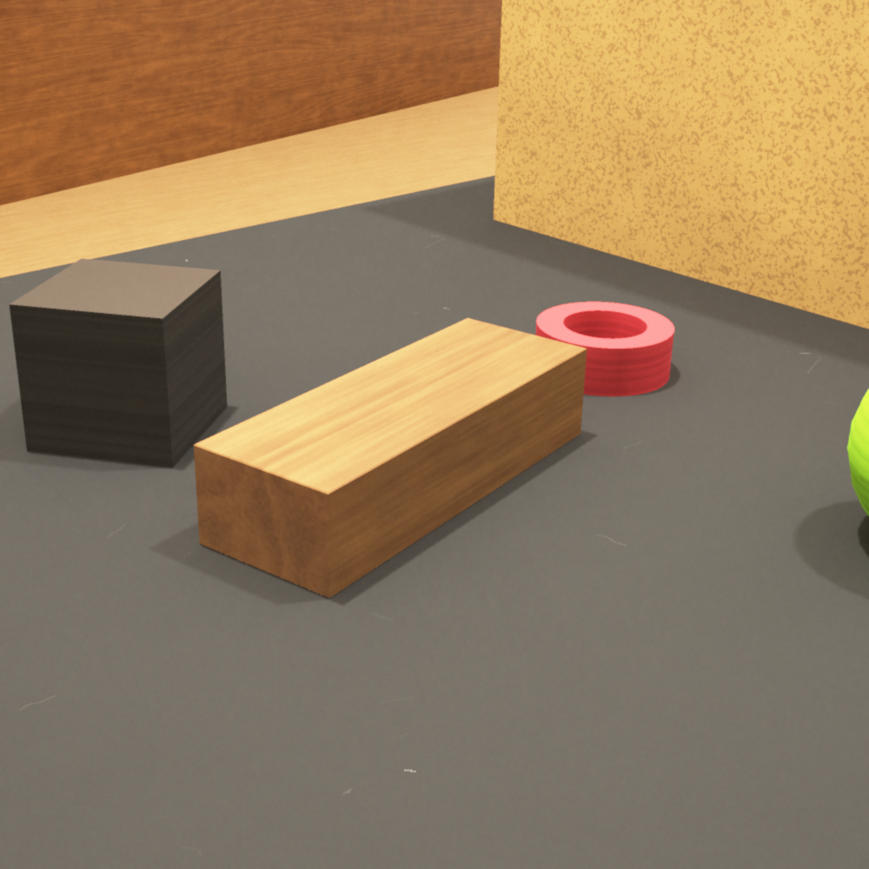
Distance of the block located at x=386, y=452 from the lens? No need to be exact.
36cm
Camera-wise, the spot at x=489, y=162 or the spot at x=446, y=375, which is closer?
The spot at x=446, y=375
What's the distance from my viewpoint to the spot at x=752, y=184? No need to be exact.
58cm
Depth estimate for the spot at x=227, y=312, please. No need to be exact.
56cm
